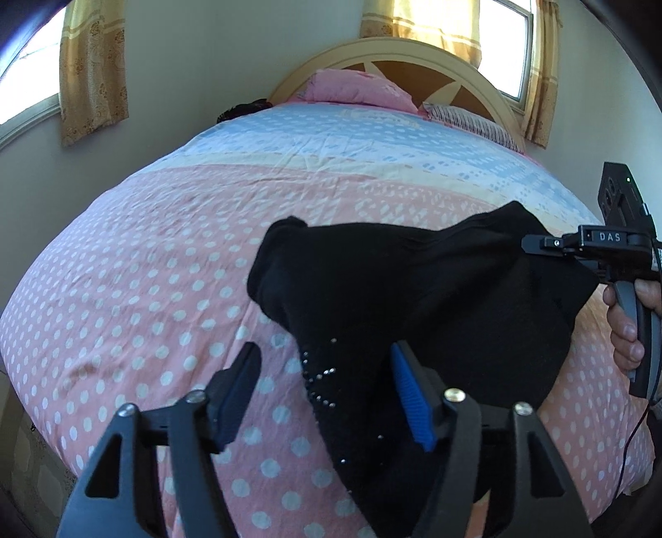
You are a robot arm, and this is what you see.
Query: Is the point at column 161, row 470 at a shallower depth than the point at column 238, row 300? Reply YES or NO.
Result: YES
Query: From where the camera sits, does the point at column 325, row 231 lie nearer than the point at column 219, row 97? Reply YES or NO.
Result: YES
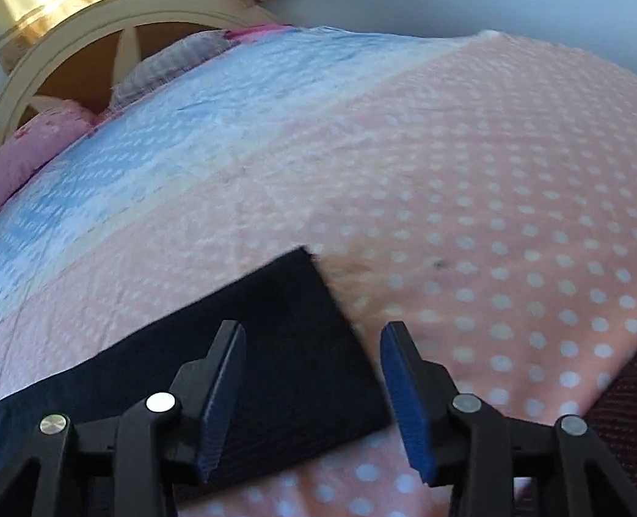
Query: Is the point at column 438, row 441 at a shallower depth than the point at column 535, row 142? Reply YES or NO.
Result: YES
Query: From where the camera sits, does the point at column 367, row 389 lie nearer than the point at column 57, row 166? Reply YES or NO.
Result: YES
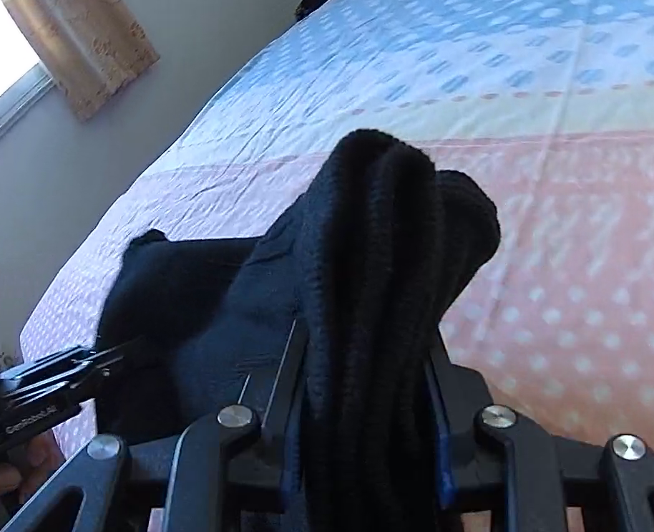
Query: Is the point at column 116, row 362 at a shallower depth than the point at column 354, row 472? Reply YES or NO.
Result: NO
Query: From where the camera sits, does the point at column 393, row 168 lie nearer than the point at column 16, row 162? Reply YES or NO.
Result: YES
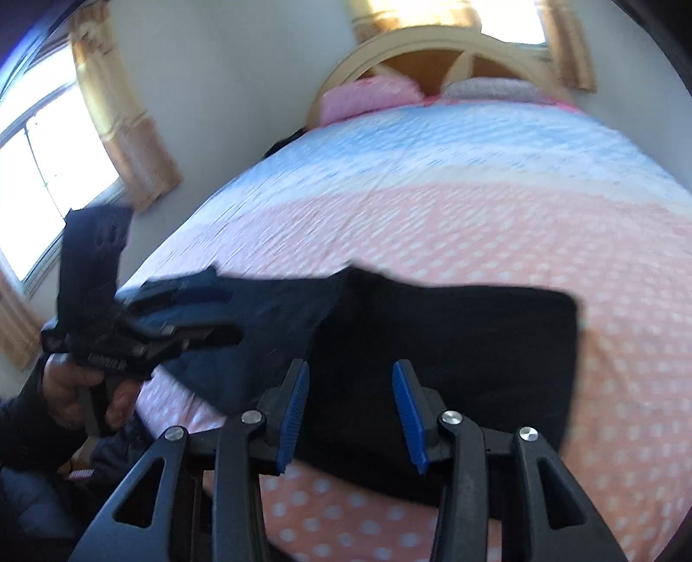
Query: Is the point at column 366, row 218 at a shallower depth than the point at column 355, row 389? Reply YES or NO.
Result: NO
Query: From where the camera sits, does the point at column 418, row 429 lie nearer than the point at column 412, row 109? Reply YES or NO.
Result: YES
